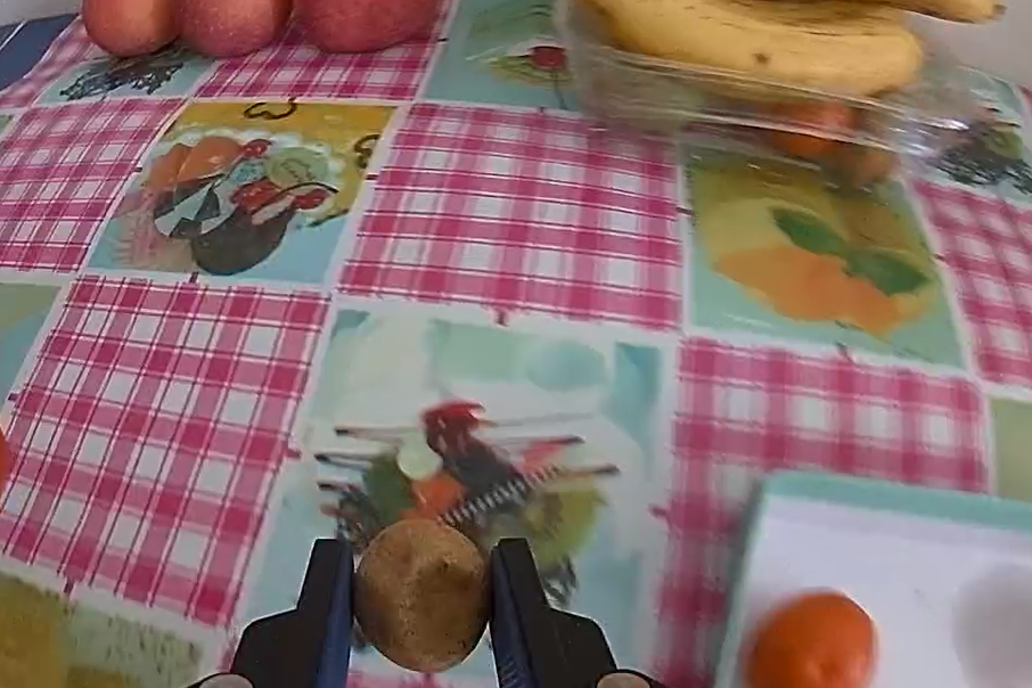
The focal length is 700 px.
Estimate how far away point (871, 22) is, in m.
0.219
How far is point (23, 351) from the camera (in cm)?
26.5
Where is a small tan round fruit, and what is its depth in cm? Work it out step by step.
Location: (418, 592)
Opposite edges: (407, 668), (437, 521)
Size in the image = √((437 − 407)² + (668 − 521)²) = 150 px
Physical size ≈ 2.5 cm
Distance = focal length × physical size / size in the image = 700 × 2.5 / 150 = 11.7 cm
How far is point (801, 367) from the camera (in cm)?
21.2
